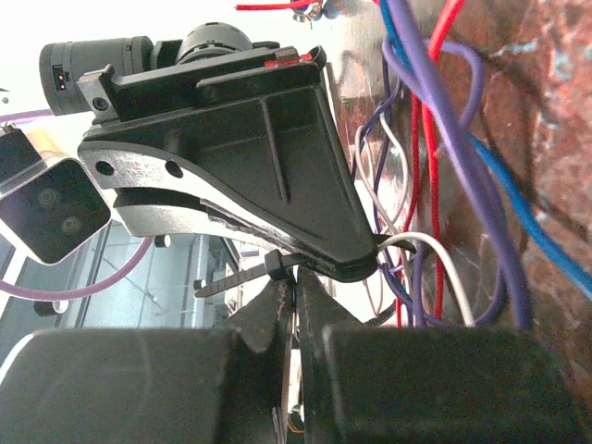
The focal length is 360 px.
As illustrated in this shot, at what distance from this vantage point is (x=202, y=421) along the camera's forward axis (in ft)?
0.09

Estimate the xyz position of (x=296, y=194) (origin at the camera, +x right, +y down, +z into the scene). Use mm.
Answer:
(-1, -10, 120)

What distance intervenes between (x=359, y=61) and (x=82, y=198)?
0.554ft

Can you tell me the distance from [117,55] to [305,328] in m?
0.20

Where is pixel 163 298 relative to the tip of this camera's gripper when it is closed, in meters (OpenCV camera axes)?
(-1.477, 0.790, 3.820)

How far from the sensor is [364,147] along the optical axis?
218 millimetres

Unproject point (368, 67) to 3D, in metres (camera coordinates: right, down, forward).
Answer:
(0.035, -0.079, 0.182)

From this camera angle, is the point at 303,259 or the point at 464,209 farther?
the point at 303,259

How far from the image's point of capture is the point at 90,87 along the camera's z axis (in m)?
0.14

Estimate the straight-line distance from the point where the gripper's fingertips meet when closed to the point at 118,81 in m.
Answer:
0.10

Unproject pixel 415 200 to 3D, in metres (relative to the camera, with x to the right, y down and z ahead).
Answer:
(0.038, -0.008, 0.117)

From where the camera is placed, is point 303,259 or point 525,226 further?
point 303,259

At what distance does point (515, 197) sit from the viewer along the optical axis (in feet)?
0.18

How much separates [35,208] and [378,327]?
18.7 centimetres

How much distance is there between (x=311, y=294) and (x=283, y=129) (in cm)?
6.8

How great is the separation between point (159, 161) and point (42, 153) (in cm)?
7.7

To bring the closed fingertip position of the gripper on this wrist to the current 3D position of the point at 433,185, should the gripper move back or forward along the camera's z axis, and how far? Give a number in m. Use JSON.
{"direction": "back", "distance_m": 0.056}

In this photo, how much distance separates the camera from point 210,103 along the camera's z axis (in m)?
0.14

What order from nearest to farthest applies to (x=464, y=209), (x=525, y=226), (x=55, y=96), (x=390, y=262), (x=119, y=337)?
(x=119, y=337) < (x=525, y=226) < (x=464, y=209) < (x=390, y=262) < (x=55, y=96)

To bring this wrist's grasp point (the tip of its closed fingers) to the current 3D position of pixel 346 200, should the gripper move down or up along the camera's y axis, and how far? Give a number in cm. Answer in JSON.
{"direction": "up", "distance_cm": 2.6}

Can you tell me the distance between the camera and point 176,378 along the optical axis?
31 millimetres

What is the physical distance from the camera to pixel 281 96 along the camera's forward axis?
0.14m

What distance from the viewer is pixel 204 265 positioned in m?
4.61

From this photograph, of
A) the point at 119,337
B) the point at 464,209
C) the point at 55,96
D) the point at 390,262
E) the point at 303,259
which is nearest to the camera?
the point at 119,337

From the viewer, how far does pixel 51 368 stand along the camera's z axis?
0.103 feet

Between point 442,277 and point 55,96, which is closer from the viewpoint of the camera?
point 442,277
